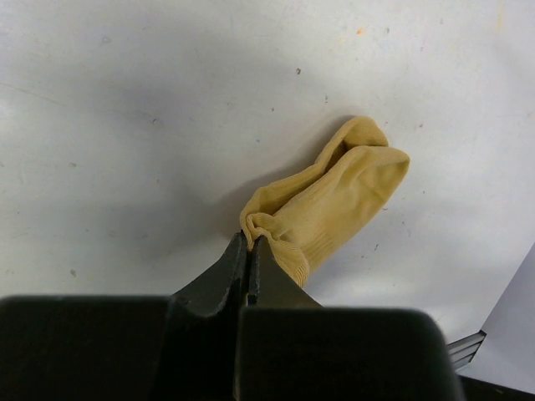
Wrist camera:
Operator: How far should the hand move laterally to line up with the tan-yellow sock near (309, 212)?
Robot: right by 2.9cm
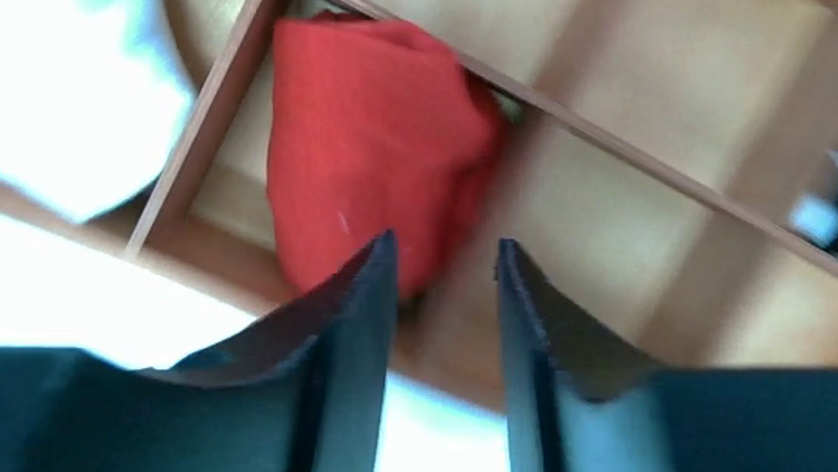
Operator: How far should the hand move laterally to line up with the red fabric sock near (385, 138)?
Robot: left by 1.6cm
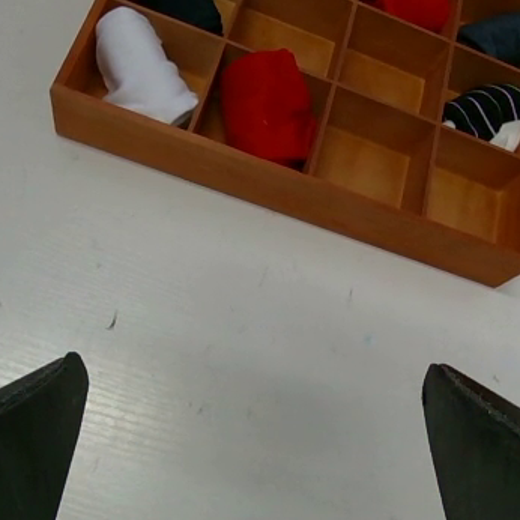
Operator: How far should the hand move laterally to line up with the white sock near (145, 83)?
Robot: left by 8.2cm
